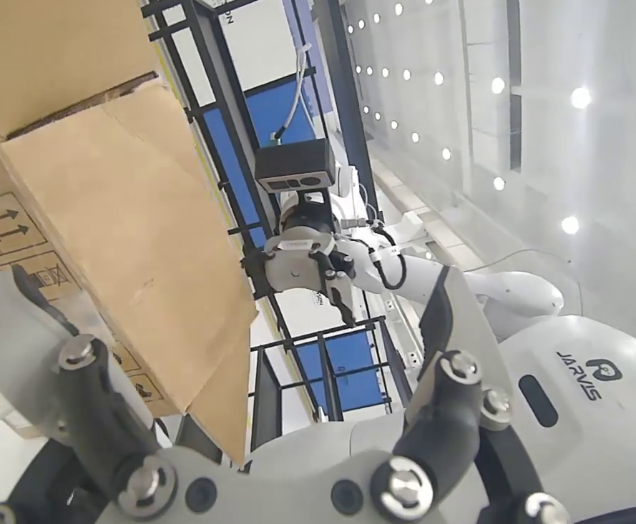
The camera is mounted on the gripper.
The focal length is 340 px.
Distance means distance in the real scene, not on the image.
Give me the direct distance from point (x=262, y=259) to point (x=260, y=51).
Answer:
2.915 m
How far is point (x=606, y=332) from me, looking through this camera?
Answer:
0.477 m
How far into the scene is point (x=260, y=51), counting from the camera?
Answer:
2.666 m
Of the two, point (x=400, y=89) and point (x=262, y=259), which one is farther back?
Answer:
point (x=400, y=89)
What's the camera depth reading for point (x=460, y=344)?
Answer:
0.094 m
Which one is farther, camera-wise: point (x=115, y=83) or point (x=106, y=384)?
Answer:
point (x=115, y=83)
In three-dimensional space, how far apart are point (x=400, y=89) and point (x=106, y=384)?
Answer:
6.986 m
